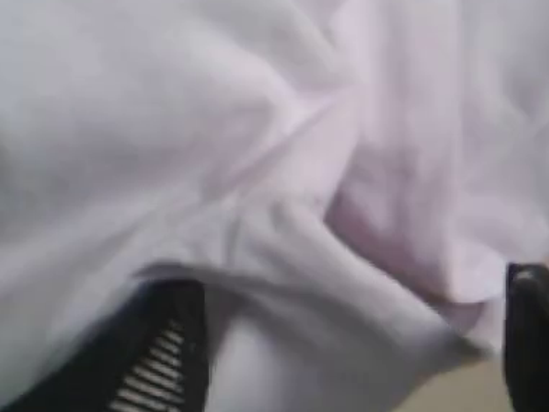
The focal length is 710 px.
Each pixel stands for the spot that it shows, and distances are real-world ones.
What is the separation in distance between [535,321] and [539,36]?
0.263 ft

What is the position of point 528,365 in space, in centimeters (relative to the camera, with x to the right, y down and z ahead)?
(3.8, 2.4, 10.7)

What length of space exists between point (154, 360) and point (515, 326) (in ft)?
0.18

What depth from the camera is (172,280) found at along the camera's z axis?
0.12 metres

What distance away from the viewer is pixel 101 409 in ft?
0.27

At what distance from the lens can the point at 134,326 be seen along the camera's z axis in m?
0.10

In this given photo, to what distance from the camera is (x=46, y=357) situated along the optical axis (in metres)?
0.11

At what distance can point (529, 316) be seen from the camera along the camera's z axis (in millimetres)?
104

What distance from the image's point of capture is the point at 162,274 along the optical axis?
118 mm

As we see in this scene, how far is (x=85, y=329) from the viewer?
113 millimetres

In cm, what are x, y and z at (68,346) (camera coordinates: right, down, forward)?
(-3.0, 2.0, 11.2)

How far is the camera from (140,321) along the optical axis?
0.10 m

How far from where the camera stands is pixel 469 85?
0.16 meters

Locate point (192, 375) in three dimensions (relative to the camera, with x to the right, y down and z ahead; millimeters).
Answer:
(-13, 26, 117)
